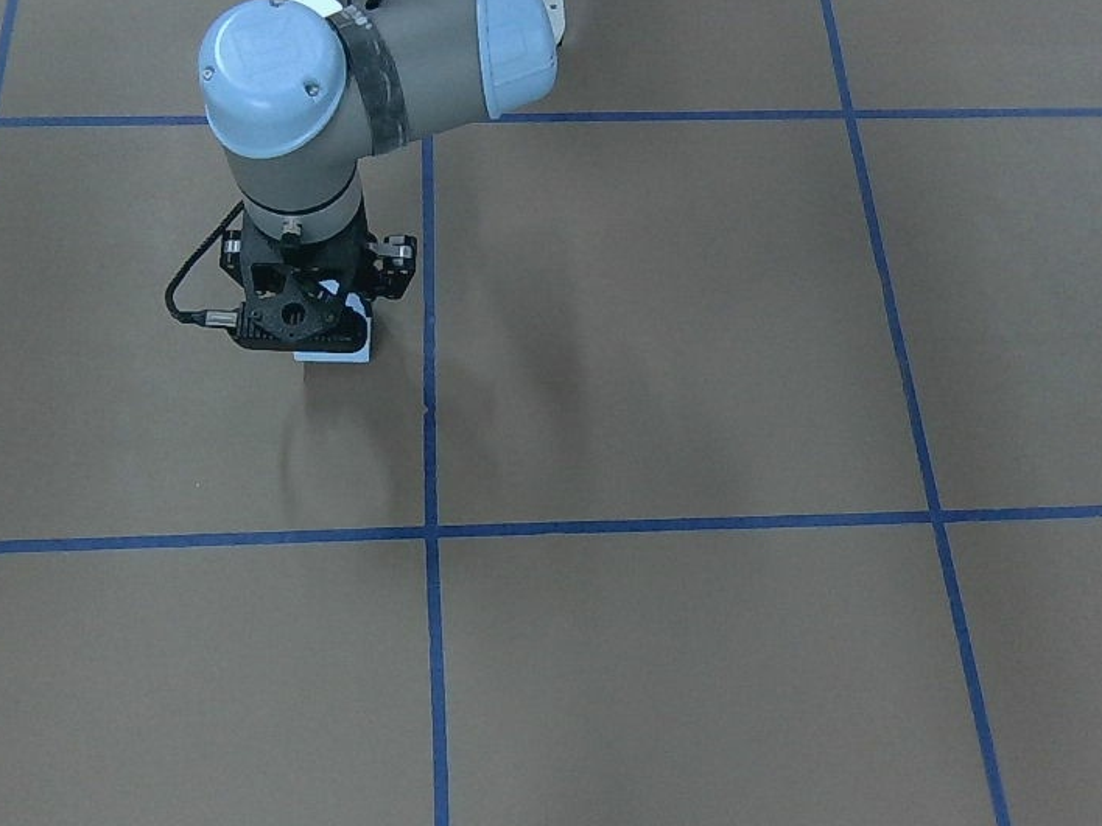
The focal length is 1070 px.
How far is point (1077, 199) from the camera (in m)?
1.002
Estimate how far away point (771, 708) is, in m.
0.790
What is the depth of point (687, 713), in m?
0.786
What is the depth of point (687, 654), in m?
0.807
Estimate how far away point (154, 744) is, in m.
0.762
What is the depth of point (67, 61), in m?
1.005
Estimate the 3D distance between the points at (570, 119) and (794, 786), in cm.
60.8
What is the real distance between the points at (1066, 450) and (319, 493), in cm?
61.2
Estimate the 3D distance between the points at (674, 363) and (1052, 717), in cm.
39.0
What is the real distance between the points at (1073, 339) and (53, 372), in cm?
86.3
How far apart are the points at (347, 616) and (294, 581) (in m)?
0.049
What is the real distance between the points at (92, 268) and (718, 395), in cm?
54.1
